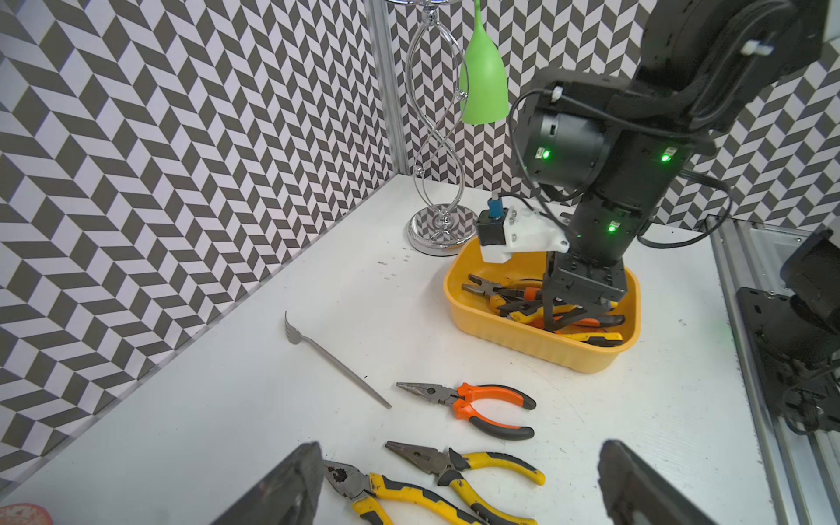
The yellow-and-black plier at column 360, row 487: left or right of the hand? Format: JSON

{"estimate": "left"}

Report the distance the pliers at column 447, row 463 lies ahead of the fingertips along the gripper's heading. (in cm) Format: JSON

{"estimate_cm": 12.3}

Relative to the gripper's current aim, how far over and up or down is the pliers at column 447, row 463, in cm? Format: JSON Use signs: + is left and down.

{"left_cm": -0.1, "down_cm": 19.6}

